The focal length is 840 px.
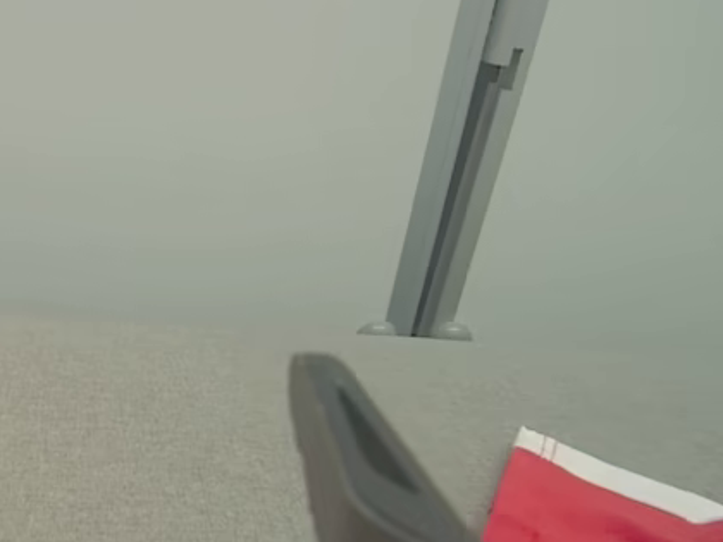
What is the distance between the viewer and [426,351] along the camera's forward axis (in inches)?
20.41

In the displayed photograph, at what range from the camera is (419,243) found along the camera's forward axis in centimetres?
83.4

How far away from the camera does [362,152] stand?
0.781 metres

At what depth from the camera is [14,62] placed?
0.666m

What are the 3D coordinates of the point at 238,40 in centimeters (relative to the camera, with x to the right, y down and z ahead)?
(-10.2, -19.4, 71.2)

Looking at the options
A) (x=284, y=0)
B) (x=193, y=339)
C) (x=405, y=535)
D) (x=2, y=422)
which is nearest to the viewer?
(x=405, y=535)

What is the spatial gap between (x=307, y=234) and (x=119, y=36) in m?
0.247

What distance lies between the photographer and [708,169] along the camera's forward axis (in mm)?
872

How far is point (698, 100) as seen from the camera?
33.14 inches

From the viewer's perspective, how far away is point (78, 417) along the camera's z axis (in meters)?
0.377

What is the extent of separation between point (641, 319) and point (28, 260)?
60.5 centimetres

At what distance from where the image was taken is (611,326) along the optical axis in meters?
0.917

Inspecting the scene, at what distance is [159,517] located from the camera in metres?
0.323

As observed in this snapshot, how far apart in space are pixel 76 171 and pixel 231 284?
182 mm

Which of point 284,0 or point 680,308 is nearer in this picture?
point 284,0

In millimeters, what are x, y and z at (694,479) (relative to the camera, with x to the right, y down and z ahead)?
(152, 98, 436)

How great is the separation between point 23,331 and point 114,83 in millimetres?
311

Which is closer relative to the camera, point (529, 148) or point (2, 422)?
point (2, 422)

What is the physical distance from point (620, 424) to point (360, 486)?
0.416m

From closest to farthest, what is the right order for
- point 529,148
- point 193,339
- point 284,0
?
1. point 193,339
2. point 284,0
3. point 529,148

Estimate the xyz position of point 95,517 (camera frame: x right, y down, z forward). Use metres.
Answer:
(-0.102, 0.097, 0.314)

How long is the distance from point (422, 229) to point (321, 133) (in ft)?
0.457
